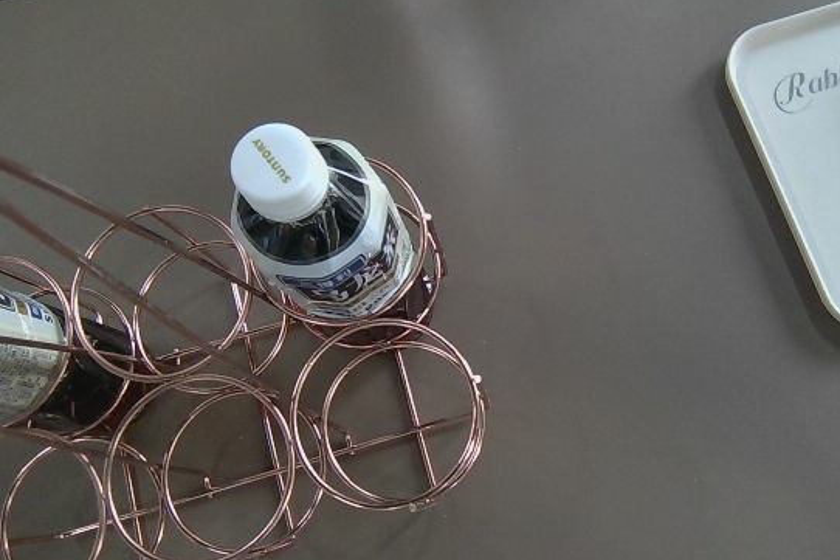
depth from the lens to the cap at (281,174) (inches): 10
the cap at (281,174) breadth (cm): 3
